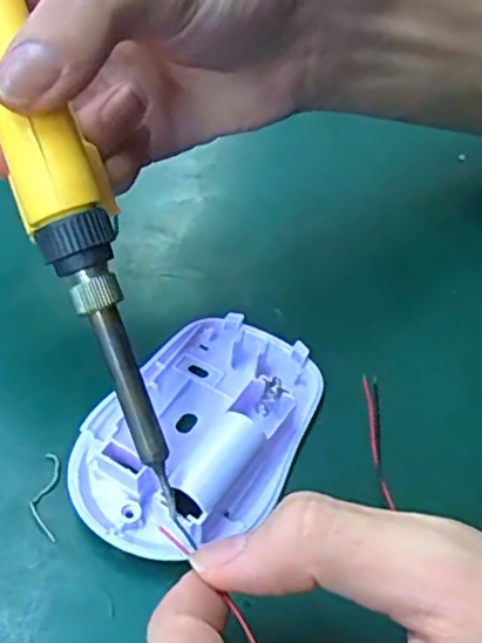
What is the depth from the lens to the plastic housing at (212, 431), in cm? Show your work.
Opposite edges: (97, 536), (306, 346)
True size across the view: about 8.9 cm
Size in the image = sqrt((306 - 97)^2 + (536 - 346)^2) = 282 px
Focal length: about 690 px
Distance from the camera = focal length * true size / size in the image = 690 * 8.9 / 282 = 21.8 cm
